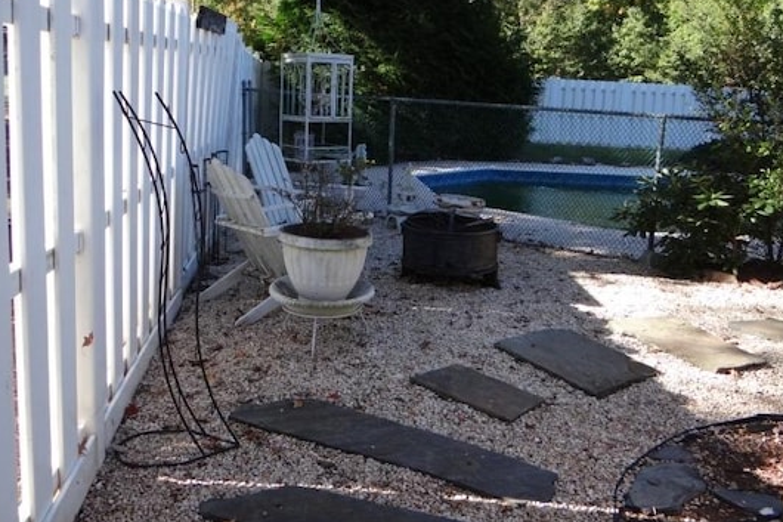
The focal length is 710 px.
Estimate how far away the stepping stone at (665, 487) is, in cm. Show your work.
Edges: (627, 488), (705, 488)
Physical span ≈ 27.5 cm
Apparent span = 705 - 627 = 78 px
Distance = focal length × physical span / apparent span = 710 × 27.5 / 78 = 250.3 cm
